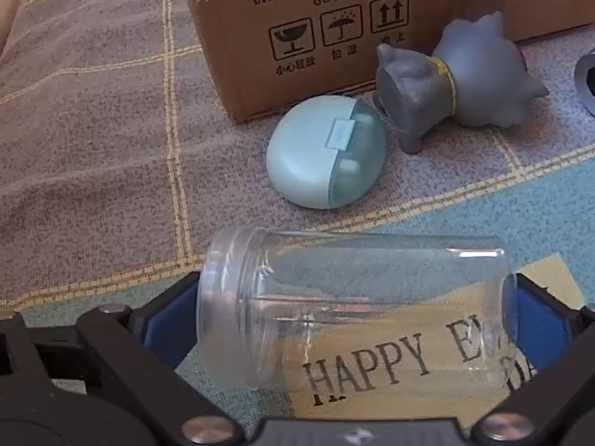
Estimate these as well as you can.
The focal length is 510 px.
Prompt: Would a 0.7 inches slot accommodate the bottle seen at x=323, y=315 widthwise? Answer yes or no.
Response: No.

